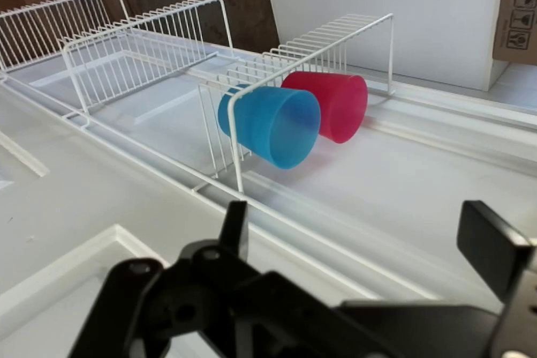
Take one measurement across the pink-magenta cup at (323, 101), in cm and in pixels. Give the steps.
True size ≈ 6.7 cm
Opposite edges: (321, 135), (325, 73)
Apparent size = √((325 - 321)² + (135 - 73)²) = 62 px
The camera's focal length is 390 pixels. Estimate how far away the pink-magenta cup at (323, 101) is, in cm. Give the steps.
Depth = focal length · true size / apparent size = 390 · 6.7 / 62 = 42.1 cm
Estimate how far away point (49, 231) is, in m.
0.409
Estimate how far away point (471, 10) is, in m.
0.951
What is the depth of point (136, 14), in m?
1.064
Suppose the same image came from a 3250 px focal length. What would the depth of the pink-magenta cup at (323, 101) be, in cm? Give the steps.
Depth = focal length · true size / apparent size = 3250 · 6.7 / 62 = 351.2 cm
